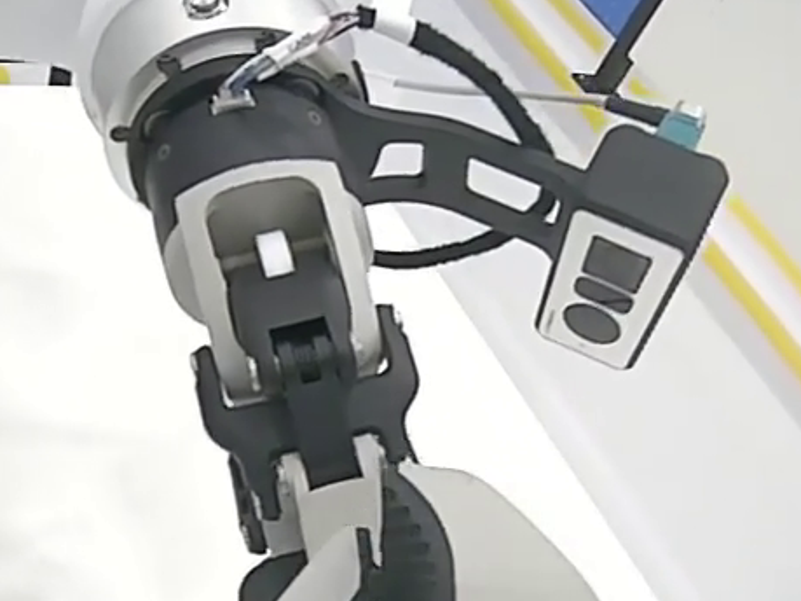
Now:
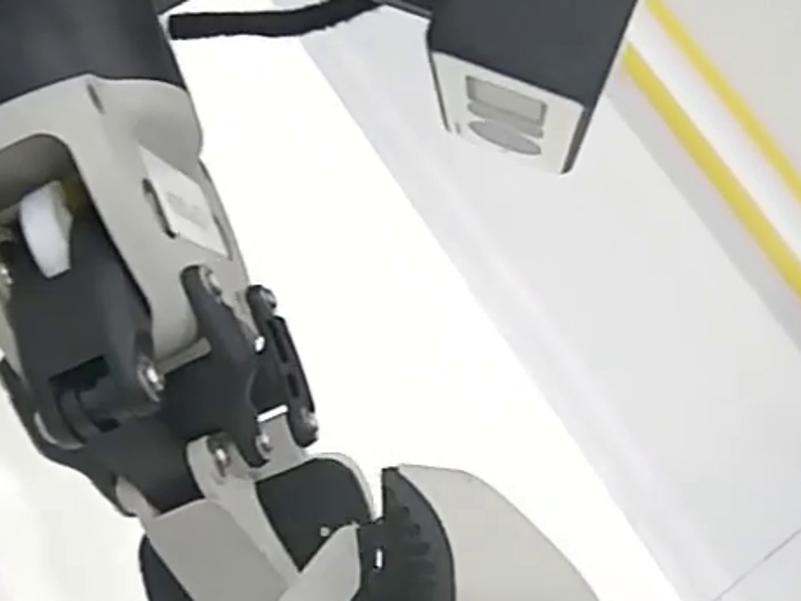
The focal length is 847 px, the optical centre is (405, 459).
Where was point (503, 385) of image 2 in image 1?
[570, 514]
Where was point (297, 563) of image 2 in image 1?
out of view
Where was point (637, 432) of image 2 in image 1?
[690, 569]
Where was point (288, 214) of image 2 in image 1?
hidden
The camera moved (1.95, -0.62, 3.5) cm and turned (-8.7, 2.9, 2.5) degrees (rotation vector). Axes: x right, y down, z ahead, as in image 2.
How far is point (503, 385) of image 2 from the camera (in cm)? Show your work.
Same point in image 1: (570, 514)
Lens distortion: small
With the camera's turn undone = (570, 514) rotated by (8.7, -2.9, -2.5) degrees = (526, 379)
Shift in x = 526 - 503 = 23 px
Pixels from centre = 526 - 405 = 121 px
Depth = (focal length * move right - pixels from centre * move ahead) / shift = (847 * 1.95 - 121 * 3.5) / 23 = (1651.65 - 423.5) / 23 = 1228.15 / 23 = 53.4 cm
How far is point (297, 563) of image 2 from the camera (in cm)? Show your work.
Same point in image 1: out of view, so can't triangulate
Depth ~ 19.6 cm
